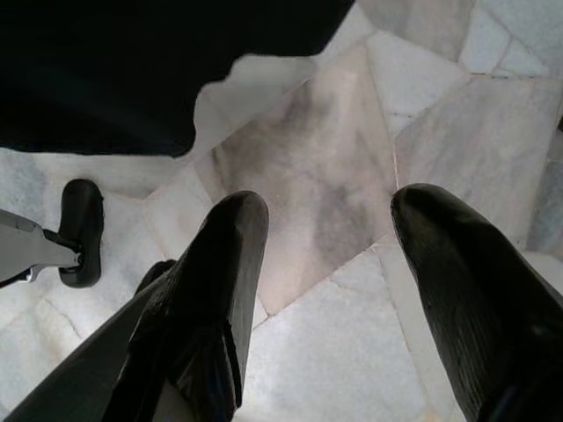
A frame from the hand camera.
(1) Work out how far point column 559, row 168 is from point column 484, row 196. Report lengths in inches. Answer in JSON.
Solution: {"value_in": 5.9}
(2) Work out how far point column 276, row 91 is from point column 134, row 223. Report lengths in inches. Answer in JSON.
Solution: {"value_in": 13.7}
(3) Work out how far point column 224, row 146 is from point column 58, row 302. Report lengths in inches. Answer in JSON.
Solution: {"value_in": 16.4}
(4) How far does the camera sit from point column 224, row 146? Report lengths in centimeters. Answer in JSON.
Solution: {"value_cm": 63.9}
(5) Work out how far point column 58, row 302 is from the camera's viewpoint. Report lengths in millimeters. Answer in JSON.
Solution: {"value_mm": 645}
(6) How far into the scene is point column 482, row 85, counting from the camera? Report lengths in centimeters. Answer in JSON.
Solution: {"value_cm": 64.6}
